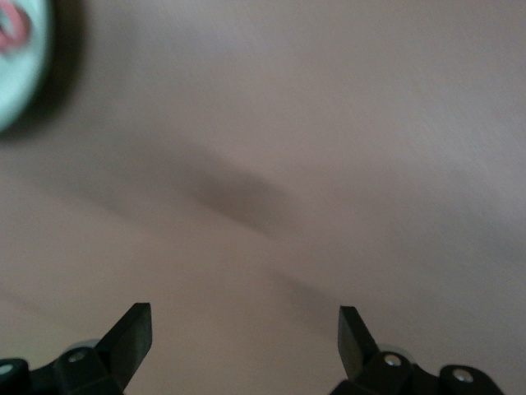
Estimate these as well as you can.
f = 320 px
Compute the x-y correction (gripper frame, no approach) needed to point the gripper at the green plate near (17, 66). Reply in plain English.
The alignment correction needed for the green plate near (17, 66) in the gripper frame is 16.5 centimetres left and 15.1 centimetres up.
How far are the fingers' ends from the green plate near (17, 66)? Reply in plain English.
The green plate near (17, 66) sits 23.5 centimetres from the gripper's fingertips.
